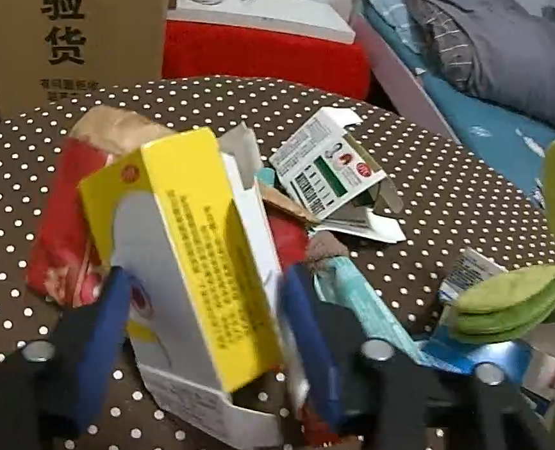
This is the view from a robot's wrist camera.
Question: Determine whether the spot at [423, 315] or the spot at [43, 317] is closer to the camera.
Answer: spot at [43, 317]

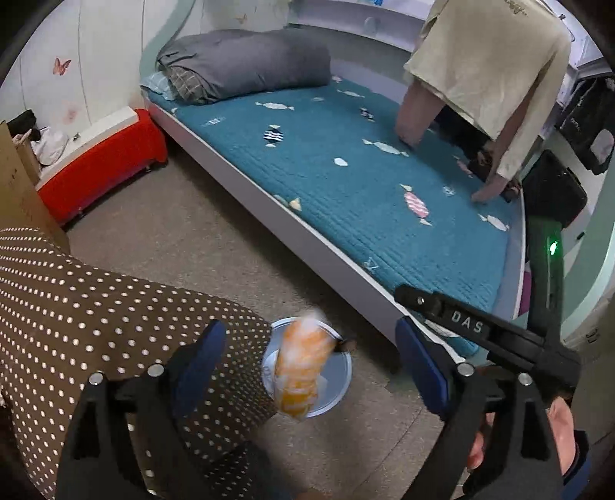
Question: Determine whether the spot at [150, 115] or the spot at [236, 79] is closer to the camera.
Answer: spot at [236, 79]

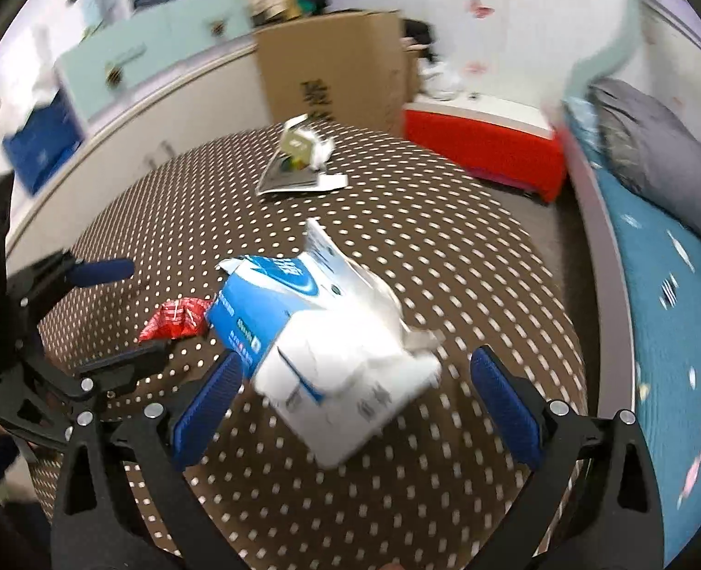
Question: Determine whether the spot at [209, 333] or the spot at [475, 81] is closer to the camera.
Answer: spot at [209, 333]

